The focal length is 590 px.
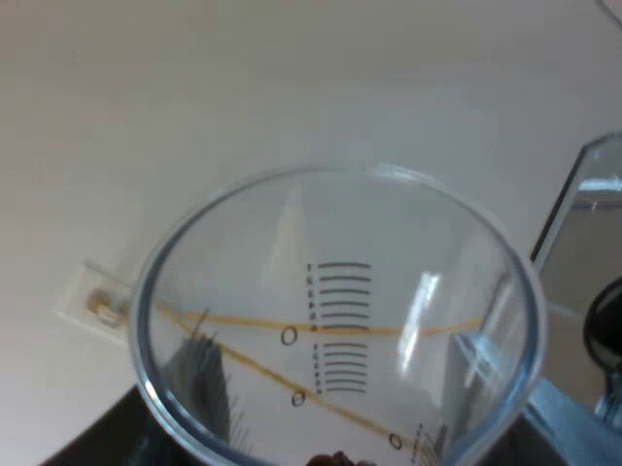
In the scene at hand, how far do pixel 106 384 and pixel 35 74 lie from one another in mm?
440

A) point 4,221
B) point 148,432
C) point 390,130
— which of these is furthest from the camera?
point 390,130

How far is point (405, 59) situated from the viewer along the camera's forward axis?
35.82 inches

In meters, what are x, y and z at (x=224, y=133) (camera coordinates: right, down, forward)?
(-0.138, -0.169, 0.872)

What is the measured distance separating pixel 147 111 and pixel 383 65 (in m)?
0.358

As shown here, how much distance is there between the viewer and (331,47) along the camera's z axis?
883 millimetres

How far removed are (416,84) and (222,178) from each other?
33.2 centimetres

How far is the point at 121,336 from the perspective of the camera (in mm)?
841

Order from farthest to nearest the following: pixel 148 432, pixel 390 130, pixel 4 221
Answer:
pixel 390 130 > pixel 4 221 > pixel 148 432

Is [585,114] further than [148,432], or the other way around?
[585,114]

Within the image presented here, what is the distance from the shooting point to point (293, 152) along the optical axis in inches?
34.58

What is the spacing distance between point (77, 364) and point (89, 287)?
10.7cm

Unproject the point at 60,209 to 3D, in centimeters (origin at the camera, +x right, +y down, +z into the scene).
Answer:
(-35.7, -5.3, 82.2)

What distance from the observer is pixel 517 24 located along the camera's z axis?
0.951 m

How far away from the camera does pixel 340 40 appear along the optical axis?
88.6 cm

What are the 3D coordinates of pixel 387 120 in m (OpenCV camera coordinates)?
(0.105, -0.195, 0.906)

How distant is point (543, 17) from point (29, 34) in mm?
772

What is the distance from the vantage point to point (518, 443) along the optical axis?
0.275 ft

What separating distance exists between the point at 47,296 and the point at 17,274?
0.159 ft

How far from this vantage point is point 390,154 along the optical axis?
0.907m

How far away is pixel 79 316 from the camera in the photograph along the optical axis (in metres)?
0.823

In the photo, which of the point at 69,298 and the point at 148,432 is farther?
the point at 69,298
